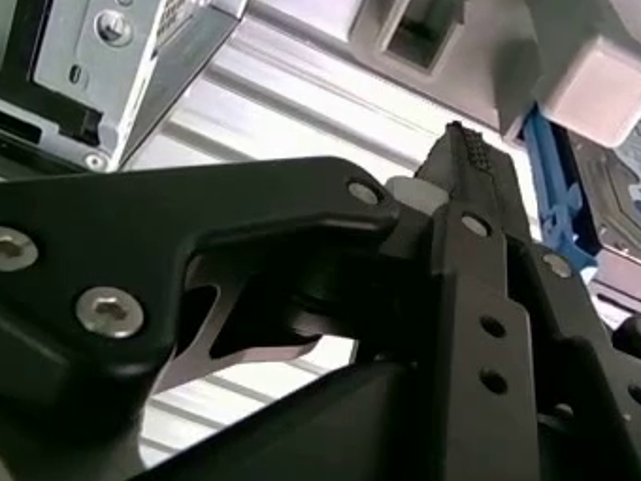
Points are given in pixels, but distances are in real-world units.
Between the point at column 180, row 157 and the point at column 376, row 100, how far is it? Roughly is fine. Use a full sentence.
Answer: The Euclidean distance from the point at column 376, row 100 to the point at column 180, row 157 measures 11 centimeters.
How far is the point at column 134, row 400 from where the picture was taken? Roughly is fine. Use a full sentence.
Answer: Judging by eye, the point at column 134, row 400 is 8 centimeters from the camera.
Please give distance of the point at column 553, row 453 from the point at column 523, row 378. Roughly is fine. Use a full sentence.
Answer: The 3D distance between the point at column 553, row 453 and the point at column 523, row 378 comes to 1 centimeter.
